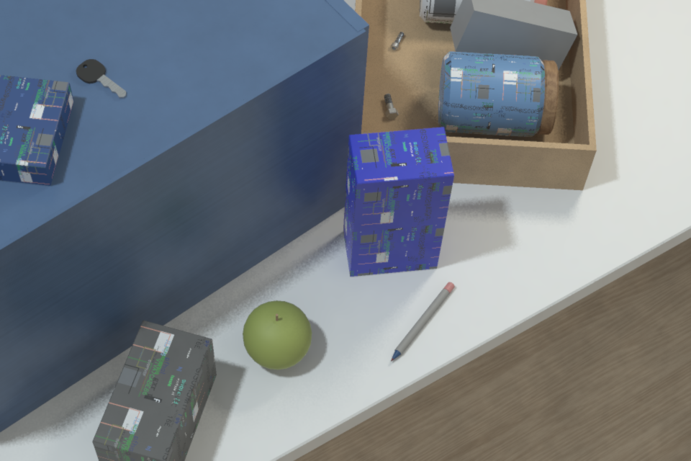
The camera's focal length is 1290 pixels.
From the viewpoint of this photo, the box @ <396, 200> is 1.23 m away.
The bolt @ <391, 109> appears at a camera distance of 1.44 m.
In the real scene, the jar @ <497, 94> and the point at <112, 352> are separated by 0.48 m, point to point.
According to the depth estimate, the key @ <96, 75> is 1.12 m from the camera.
